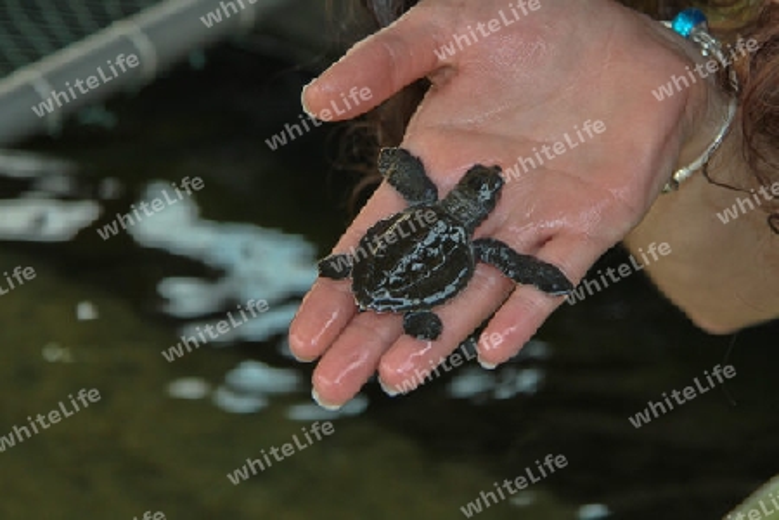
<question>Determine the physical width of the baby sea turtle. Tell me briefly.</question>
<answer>Roughly 0.086 meters.</answer>
